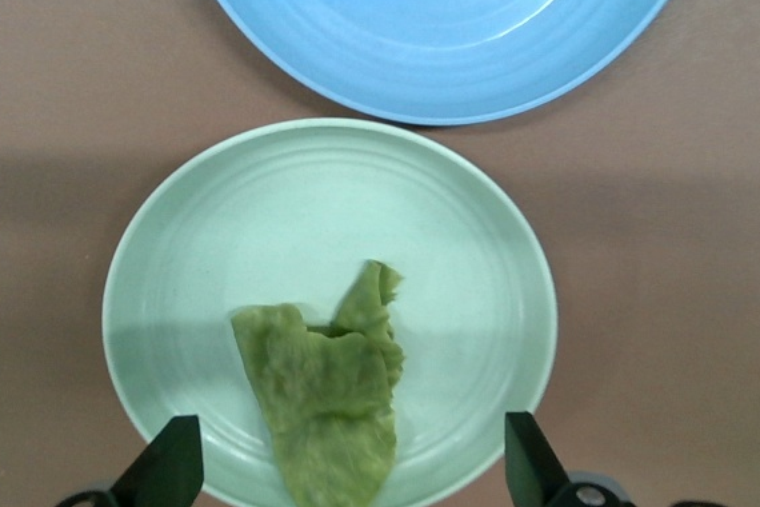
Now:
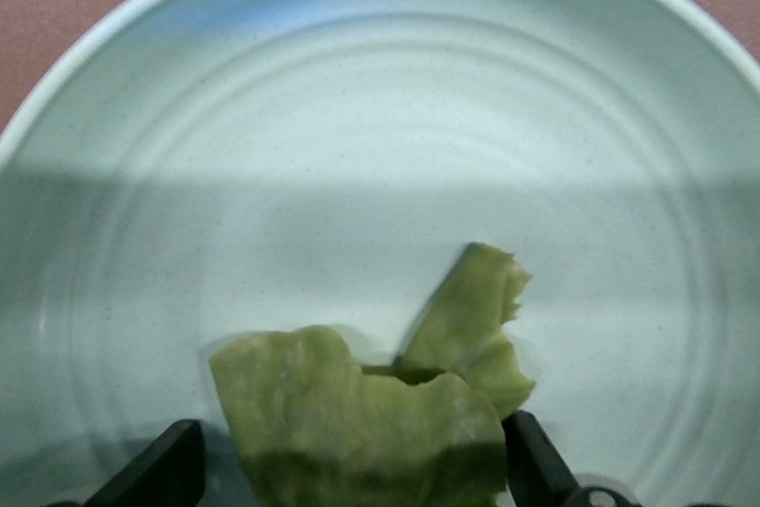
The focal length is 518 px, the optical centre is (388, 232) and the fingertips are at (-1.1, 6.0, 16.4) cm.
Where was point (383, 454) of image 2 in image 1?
[318, 373]
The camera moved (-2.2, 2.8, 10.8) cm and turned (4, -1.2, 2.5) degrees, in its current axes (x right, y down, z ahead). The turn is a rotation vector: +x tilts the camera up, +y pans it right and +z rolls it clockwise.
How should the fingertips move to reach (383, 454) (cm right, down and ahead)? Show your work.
In image 1: (318, 373)
Lens distortion: small
With the camera's turn undone = (318, 373) rotated by (-4, 1.2, -2.5) degrees = (335, 415)
Parallax in x = 335 - 383 = -48 px
Pixels from centre = 335 - 388 = -53 px
Depth = (focal length * move right - pixels from centre * move ahead) / parallax = (518 * (-2.2) - (-53) * 10.8) / (-48) = (-1139.6 - (-572.4)) / (-48) = -567.2 / (-48) = 11.8 cm
Right of the camera = (x - centre x) * depth / focal length = (383 - 388) * 11.8 / 518 = -0.1 cm
Down from the camera = (y - centre y) * depth / focal length = (454 - 232) * 11.8 / 518 = 5.1 cm
From the fingertips = (right, down, depth) - fingertips = (-0.1, 5.1, 11.8) - (-1.1, 6.0, 16.4) = (1.0, -0.9, -4.6) cm
Between the fingers? maybe
